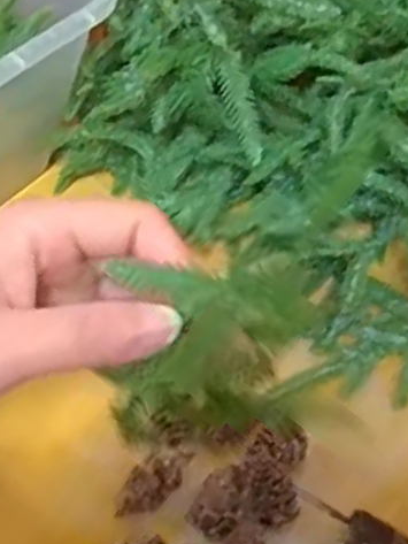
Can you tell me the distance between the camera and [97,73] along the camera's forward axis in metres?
0.452

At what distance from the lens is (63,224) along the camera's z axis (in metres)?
0.247

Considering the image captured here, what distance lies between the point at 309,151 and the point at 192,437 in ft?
0.570

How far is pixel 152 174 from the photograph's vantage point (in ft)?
1.497

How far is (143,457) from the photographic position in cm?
38.5

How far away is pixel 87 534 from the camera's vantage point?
1.246ft

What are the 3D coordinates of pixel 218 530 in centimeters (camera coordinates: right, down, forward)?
(0.7, 11.8, 36.7)

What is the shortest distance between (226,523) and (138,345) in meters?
0.164

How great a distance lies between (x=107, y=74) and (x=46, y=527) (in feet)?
0.799

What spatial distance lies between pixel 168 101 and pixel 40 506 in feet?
0.718

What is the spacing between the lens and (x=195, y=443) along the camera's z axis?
0.393m

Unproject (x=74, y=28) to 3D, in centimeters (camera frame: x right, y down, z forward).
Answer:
(-6.1, -11.4, 37.9)

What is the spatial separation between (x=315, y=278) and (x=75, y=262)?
23.0 centimetres

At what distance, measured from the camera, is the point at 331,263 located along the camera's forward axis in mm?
458

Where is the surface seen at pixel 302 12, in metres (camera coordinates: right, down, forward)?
(0.056, -0.146, 0.452)

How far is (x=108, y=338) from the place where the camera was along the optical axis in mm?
233

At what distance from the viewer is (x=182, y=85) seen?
437mm

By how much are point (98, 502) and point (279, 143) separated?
0.715 feet
